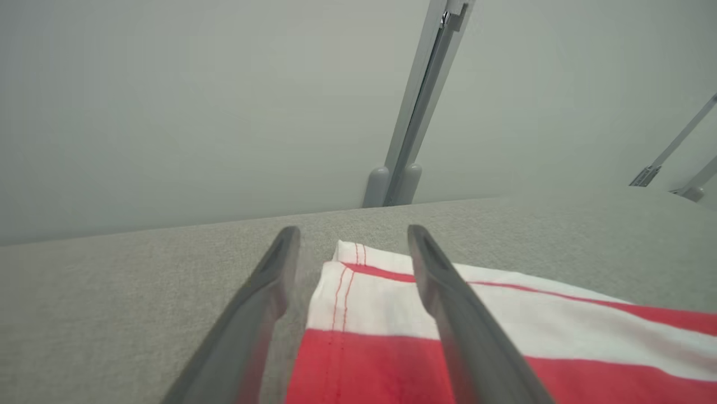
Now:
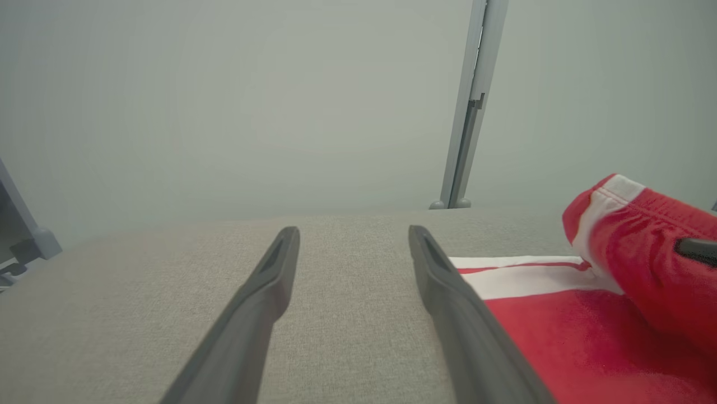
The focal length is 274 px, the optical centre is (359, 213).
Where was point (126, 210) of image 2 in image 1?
out of view
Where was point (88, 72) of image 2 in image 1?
out of view
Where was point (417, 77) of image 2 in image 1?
out of view
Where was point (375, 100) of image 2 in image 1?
out of view
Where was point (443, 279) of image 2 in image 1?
on the gripper
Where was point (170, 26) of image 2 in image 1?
out of view
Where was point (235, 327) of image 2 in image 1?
on the gripper
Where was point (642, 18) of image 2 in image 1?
out of view
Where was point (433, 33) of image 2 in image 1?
out of view
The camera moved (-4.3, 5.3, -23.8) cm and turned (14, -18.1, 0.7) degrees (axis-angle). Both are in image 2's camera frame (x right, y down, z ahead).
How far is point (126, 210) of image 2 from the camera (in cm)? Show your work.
Match in image 1: out of view, so can't triangulate
Depth ≈ 60.0 cm
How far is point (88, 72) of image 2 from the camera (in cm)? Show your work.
Match in image 1: out of view, so can't triangulate
Depth ≈ 47.1 cm
